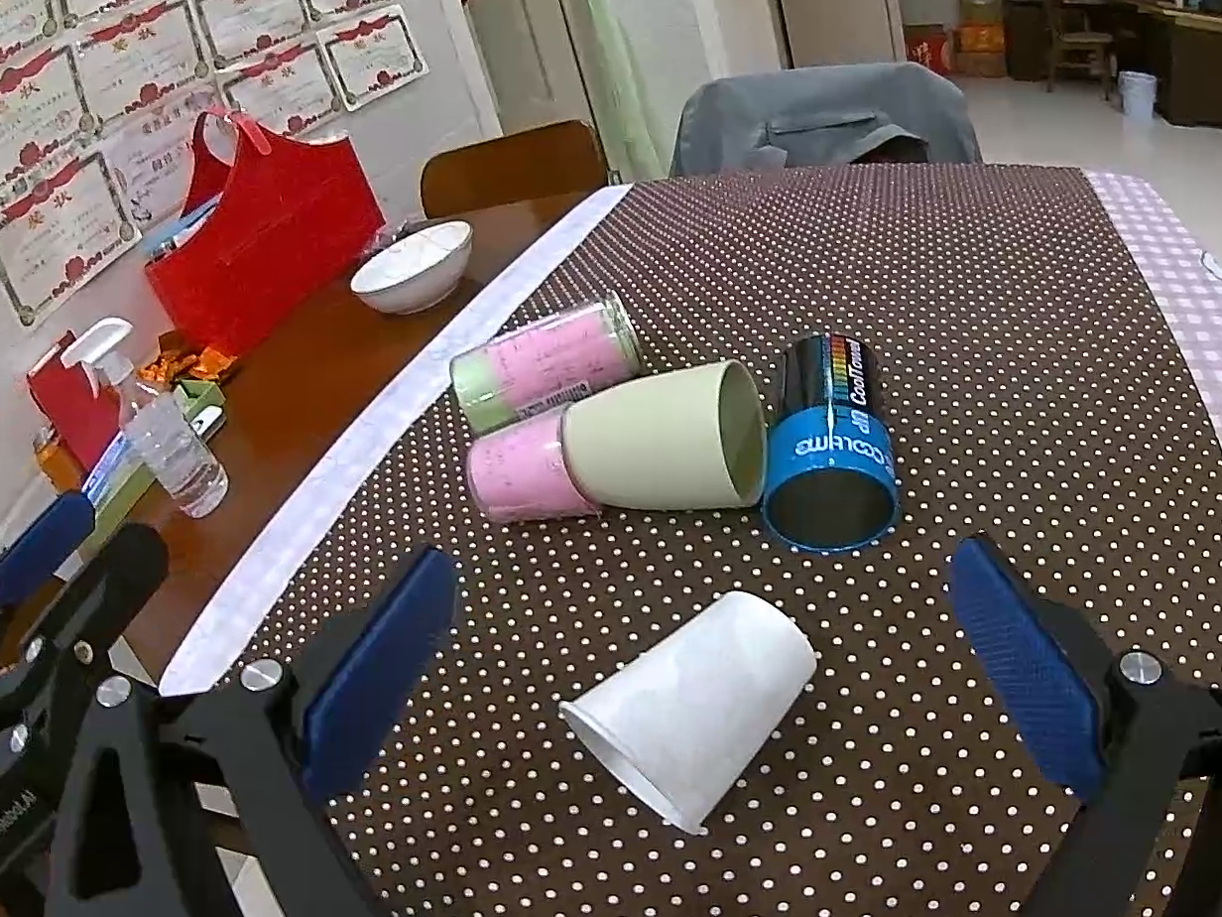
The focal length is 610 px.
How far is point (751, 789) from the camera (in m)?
0.21
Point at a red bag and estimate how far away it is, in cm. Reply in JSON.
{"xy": [264, 223], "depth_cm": 73.8}
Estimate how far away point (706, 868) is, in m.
0.18
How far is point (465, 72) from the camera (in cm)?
141.4
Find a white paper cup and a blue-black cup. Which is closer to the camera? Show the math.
White paper cup: at (693, 705), depth: about 19.0 cm
Blue-black cup: at (827, 453), depth: about 26.9 cm
Compare the depths: 19.0 < 26.9
Answer: white paper cup
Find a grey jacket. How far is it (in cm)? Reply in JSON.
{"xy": [822, 116], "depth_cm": 91.8}
